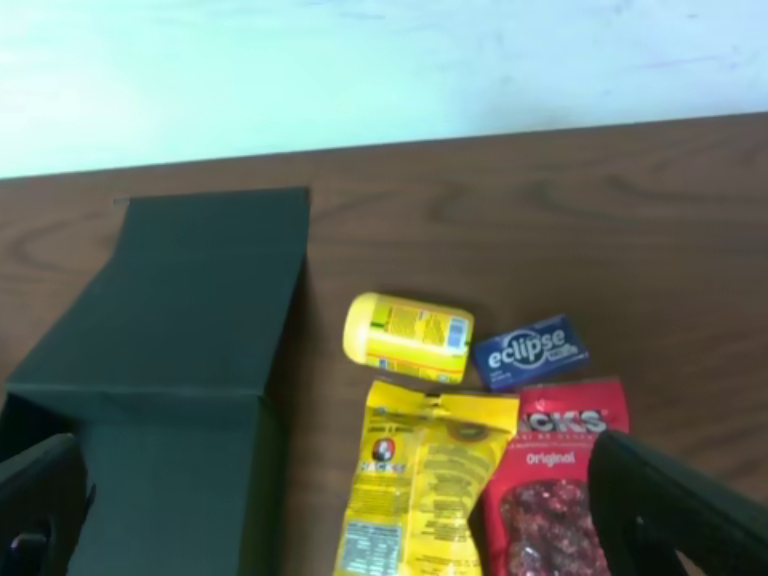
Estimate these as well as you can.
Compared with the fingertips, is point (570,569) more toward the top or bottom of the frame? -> Bottom
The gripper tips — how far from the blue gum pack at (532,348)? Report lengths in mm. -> 333 millimeters
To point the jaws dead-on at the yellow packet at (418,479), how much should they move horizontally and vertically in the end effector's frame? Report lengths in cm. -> Right: 5.7 centimeters; down: 18.5 centimeters
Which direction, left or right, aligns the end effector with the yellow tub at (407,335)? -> Right
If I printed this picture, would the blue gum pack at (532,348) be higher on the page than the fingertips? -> Yes
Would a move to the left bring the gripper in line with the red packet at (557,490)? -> No
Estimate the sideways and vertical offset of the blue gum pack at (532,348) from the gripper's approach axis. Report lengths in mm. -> Right: 151 millimeters; down: 134 millimeters
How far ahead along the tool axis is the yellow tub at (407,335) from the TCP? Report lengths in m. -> 0.257 meters
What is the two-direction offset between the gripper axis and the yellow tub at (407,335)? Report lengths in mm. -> Right: 54 millimeters; down: 118 millimeters
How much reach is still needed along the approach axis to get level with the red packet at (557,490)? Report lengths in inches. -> 7.1 inches
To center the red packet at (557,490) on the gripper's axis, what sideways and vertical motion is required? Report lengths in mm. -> Right: 148 millimeters; down: 190 millimeters
